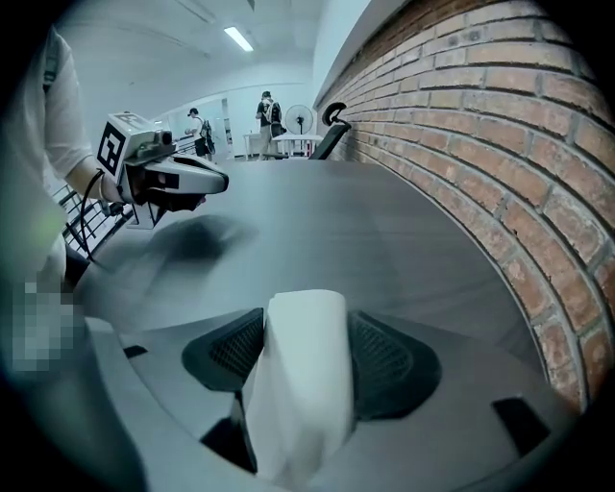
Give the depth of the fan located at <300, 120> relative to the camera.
Roughly 9.8 ft.
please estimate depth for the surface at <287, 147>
Roughly 5.2 ft.
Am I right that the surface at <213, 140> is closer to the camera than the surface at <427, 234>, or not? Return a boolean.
False
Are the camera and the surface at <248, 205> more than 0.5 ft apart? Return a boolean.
True
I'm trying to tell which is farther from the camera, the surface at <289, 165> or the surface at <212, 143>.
The surface at <212, 143>.
